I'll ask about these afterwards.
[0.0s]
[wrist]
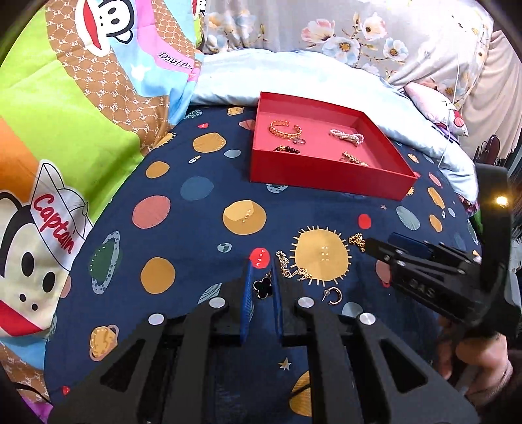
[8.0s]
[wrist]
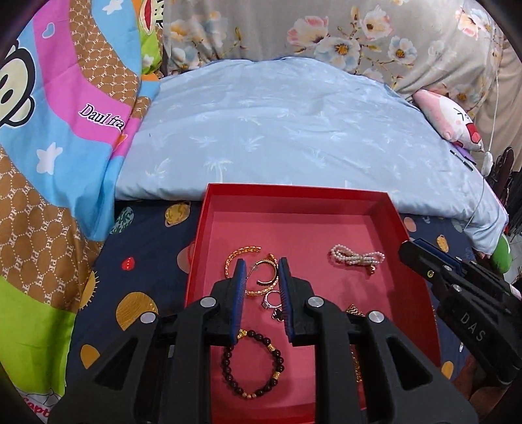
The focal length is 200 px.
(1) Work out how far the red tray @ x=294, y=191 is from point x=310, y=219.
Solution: 5.0 cm.
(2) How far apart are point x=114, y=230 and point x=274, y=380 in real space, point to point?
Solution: 27.8 cm.
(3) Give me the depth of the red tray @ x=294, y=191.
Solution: 23.7 cm.
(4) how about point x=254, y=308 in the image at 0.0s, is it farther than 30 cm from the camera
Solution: No.
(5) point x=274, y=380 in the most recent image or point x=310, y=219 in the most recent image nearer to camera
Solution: Point x=274, y=380 in the most recent image.
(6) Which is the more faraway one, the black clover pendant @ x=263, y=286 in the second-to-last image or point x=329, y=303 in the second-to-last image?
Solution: Point x=329, y=303 in the second-to-last image.
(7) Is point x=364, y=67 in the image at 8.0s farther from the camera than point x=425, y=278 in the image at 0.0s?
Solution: Yes.
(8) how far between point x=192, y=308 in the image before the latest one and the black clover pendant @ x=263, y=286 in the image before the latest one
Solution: 7.4 cm.
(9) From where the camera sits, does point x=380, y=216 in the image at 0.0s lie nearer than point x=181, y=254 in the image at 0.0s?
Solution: No.
